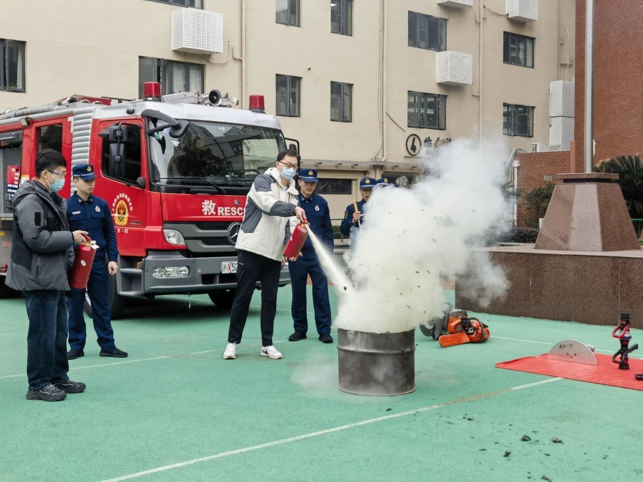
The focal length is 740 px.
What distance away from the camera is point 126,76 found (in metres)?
21.1

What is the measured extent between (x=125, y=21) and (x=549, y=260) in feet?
49.3

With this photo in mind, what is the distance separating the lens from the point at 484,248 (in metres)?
12.1

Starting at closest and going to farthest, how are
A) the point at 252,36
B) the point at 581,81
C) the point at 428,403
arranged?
the point at 428,403, the point at 252,36, the point at 581,81

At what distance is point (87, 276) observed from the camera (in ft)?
21.6

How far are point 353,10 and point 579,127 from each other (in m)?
10.2

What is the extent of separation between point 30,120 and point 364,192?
5896 mm

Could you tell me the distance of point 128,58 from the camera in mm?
21125

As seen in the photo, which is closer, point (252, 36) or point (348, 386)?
point (348, 386)

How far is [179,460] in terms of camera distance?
460 centimetres

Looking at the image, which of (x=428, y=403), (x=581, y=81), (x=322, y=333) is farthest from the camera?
(x=581, y=81)

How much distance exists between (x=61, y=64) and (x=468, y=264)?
13202mm

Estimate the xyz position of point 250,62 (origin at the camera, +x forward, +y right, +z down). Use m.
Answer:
(23.66, -2.27, -5.71)

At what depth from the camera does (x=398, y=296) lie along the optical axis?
20.3 ft

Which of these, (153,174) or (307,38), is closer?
(153,174)

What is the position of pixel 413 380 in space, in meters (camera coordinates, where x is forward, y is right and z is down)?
(6.38, 0.79, 1.20)

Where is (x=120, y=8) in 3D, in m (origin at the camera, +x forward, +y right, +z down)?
(20.92, -5.68, -6.57)

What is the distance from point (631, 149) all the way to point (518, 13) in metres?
9.25

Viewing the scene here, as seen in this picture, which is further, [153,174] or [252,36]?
[252,36]

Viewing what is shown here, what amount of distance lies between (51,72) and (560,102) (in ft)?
71.2

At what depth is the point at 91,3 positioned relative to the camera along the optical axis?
2033 cm

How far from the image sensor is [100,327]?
8.13 metres

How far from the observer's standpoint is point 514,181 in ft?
97.0
